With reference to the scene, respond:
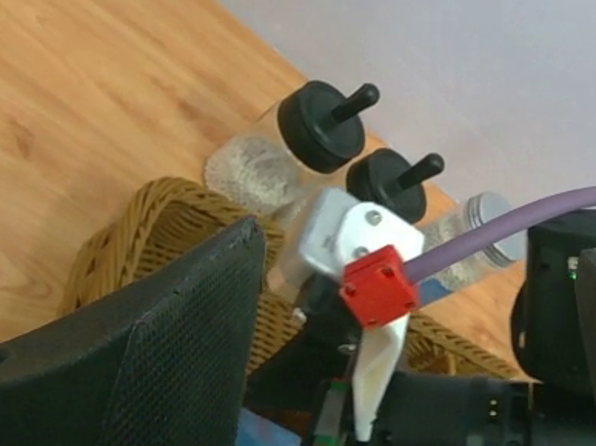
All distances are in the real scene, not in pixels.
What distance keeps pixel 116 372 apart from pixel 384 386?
6.69 inches

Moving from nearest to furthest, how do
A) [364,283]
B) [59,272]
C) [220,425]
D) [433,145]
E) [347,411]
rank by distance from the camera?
[220,425] → [364,283] → [347,411] → [59,272] → [433,145]

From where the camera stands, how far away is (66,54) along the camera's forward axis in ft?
1.572

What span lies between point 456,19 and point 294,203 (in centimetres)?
22.6

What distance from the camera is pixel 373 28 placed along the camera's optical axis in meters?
0.597

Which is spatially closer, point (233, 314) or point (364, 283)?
point (233, 314)

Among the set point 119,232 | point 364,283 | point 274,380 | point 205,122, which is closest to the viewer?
point 364,283

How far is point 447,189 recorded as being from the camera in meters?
0.734

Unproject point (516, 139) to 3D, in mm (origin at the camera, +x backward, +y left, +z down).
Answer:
(-660, -227, -87)

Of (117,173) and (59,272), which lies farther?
(117,173)

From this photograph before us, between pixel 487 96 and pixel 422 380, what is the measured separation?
428 millimetres

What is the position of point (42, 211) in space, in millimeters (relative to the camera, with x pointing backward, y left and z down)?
(-424, 145, -8)

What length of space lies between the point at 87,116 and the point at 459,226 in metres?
0.266

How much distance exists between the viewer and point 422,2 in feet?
1.858

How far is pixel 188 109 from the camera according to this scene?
1.748 feet

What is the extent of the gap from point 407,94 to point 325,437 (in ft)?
1.533

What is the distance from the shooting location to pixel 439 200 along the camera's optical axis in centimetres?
72.1

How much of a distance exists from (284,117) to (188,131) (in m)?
0.101

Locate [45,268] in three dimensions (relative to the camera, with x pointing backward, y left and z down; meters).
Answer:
(-0.411, 0.138, 0.024)

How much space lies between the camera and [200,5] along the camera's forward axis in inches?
23.33

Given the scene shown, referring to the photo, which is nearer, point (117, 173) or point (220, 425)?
point (220, 425)

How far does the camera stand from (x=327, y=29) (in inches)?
24.00

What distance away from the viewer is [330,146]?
1.477ft
